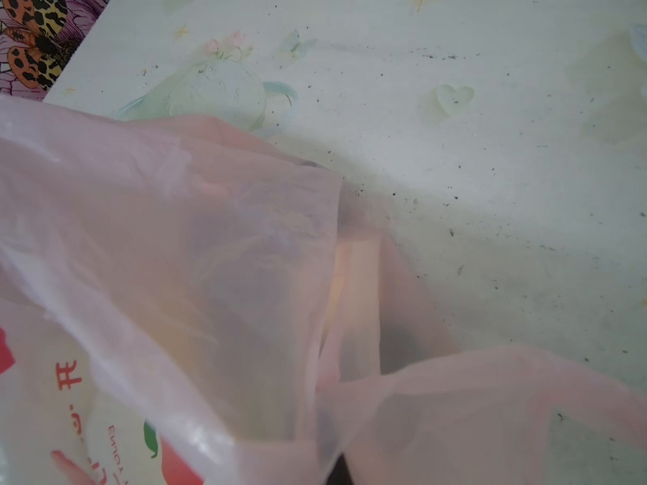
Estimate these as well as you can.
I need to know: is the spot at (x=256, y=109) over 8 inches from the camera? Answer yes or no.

yes

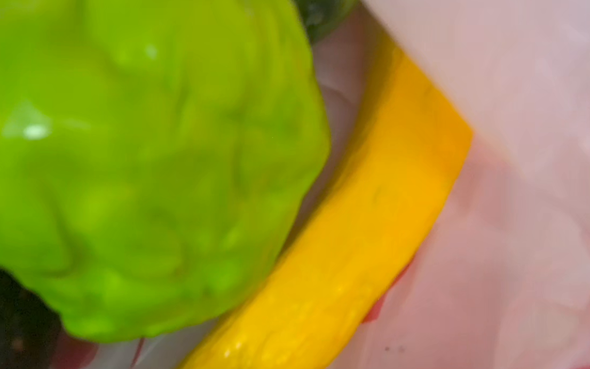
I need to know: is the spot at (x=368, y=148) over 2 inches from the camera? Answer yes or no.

yes

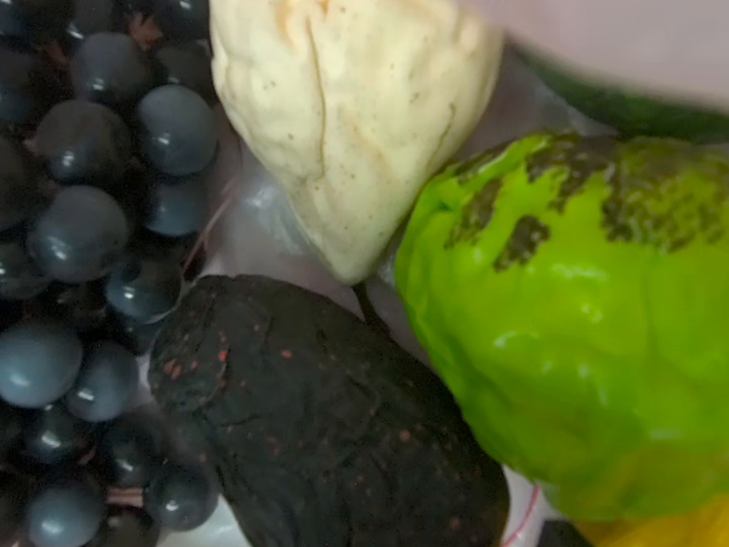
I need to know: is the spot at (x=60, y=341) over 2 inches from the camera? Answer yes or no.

yes

